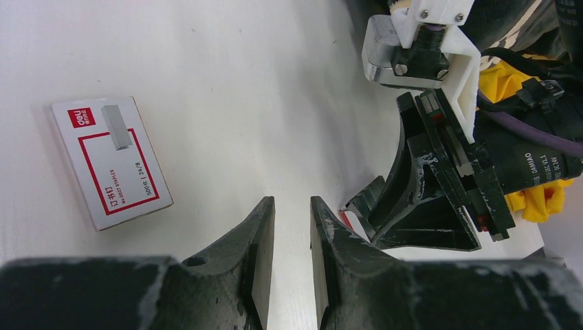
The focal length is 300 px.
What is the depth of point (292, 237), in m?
0.227
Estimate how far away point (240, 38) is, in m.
0.247
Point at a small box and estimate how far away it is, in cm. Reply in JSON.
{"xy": [112, 156], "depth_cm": 15.7}
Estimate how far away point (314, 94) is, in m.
0.286
